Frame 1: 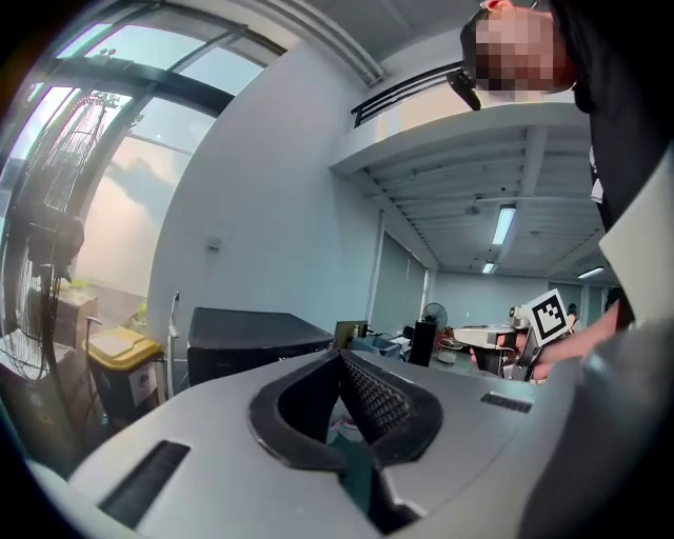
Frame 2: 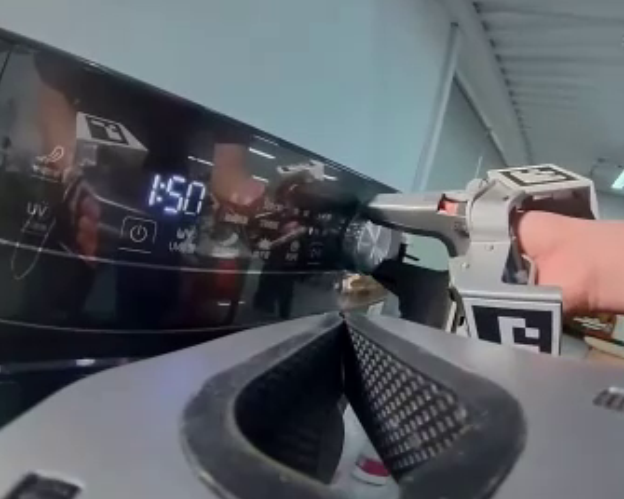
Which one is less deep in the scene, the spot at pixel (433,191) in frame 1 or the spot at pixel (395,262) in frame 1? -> Of the spot at pixel (433,191) in frame 1 and the spot at pixel (395,262) in frame 1, nearest the camera position is the spot at pixel (433,191) in frame 1.
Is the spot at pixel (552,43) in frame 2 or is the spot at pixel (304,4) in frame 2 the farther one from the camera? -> Of the spot at pixel (552,43) in frame 2 and the spot at pixel (304,4) in frame 2, the one with the larger depth is the spot at pixel (552,43) in frame 2.
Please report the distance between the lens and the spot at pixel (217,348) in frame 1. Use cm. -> Judging by eye, the spot at pixel (217,348) in frame 1 is 39 cm from the camera.
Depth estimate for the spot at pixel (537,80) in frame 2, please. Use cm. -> The estimated depth of the spot at pixel (537,80) in frame 2 from the camera is 203 cm.
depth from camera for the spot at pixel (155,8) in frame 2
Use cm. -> Along the camera's viewing axis, the spot at pixel (155,8) in frame 2 is 58 cm out.
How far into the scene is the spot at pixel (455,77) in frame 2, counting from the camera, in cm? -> The spot at pixel (455,77) in frame 2 sits 204 cm from the camera.
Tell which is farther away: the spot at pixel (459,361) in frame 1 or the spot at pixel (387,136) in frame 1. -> Comparing the spot at pixel (459,361) in frame 1 with the spot at pixel (387,136) in frame 1, the object at greater depth is the spot at pixel (459,361) in frame 1.
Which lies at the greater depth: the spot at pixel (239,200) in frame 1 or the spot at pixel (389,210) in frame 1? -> Comparing how far the spot at pixel (239,200) in frame 1 and the spot at pixel (389,210) in frame 1 are from the camera, the farther is the spot at pixel (389,210) in frame 1.
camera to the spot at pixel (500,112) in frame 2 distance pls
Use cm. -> Measured from the camera, the spot at pixel (500,112) in frame 2 is 270 cm away.
